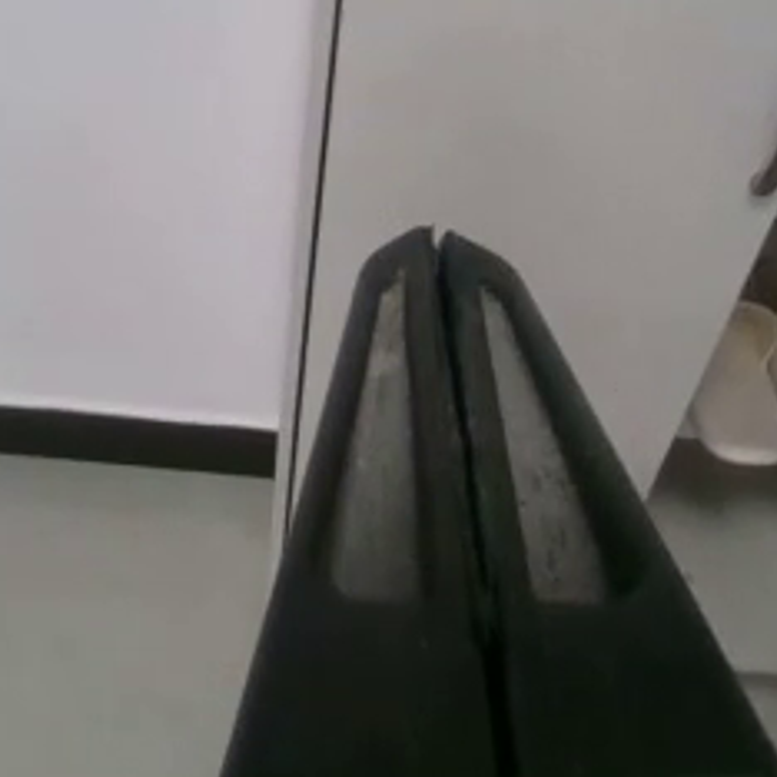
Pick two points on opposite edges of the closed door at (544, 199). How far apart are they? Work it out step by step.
Real size ~ 25.0 cm
Edges: (321, 173), (769, 227)
Size in the image = sqrt((769 - 321)**2 + (227 - 173)**2) = 451 px
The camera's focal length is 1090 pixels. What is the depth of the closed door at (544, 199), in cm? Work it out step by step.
Depth = focal length * real size / size in the image = 1090 * 25.0 / 451 = 60.4 cm
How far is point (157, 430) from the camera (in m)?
1.18
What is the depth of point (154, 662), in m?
1.05
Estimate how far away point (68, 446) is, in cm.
119.7
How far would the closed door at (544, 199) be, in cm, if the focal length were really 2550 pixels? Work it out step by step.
Depth = focal length * real size / size in the image = 2550 * 25.0 / 451 = 141.4 cm
